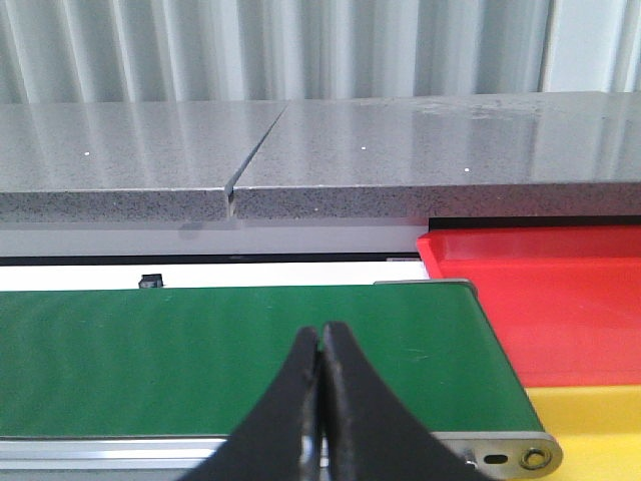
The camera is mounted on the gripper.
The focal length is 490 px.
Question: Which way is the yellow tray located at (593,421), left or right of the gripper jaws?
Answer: right

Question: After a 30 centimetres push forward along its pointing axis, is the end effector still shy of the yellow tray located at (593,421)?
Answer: no

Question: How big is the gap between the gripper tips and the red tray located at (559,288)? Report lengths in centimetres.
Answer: roughly 43.1 centimetres

